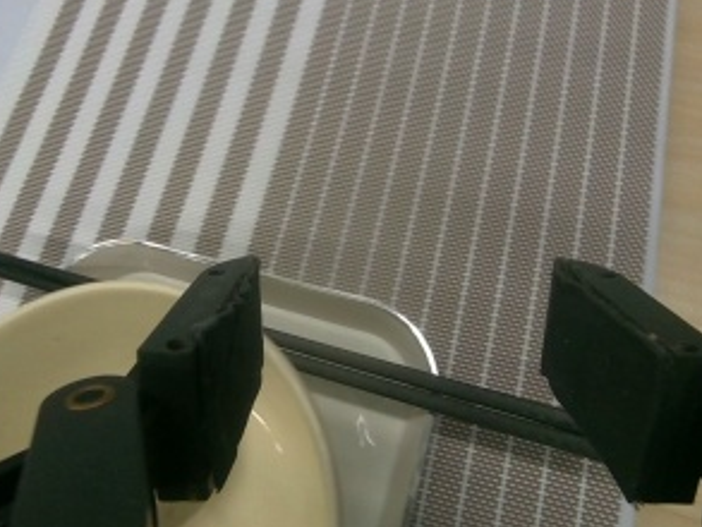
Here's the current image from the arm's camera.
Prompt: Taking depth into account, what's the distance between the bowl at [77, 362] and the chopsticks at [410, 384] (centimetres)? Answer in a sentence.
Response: The vector from the bowl at [77, 362] to the chopsticks at [410, 384] has a length of 11 centimeters.

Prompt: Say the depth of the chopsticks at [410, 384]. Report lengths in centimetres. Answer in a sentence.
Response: In camera coordinates, the chopsticks at [410, 384] has a depth of 17 centimeters.

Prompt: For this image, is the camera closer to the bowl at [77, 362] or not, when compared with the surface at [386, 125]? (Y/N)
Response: Y

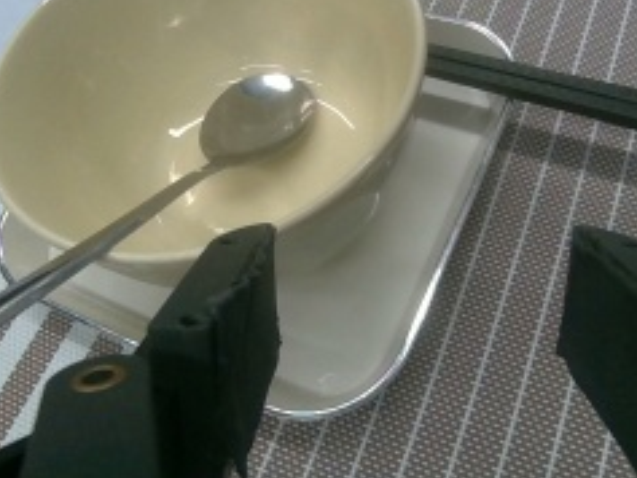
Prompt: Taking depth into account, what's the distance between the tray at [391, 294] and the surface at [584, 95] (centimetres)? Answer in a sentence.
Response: The vector from the tray at [391, 294] to the surface at [584, 95] has a length of 9 centimeters.

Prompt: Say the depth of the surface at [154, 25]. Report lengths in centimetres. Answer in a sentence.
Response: In camera coordinates, the surface at [154, 25] has a depth of 20 centimeters.

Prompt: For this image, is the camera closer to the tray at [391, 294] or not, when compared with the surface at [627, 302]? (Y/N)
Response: N

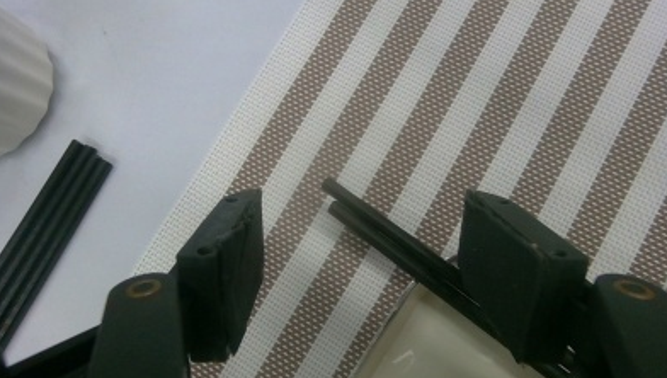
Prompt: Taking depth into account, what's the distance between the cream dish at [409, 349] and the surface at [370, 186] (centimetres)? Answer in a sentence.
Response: The vector from the cream dish at [409, 349] to the surface at [370, 186] has a length of 6 centimeters.

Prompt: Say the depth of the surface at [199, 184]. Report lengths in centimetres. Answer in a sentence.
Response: In camera coordinates, the surface at [199, 184] has a depth of 14 centimeters.

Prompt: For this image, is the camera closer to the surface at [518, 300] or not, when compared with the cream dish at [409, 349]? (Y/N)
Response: Y

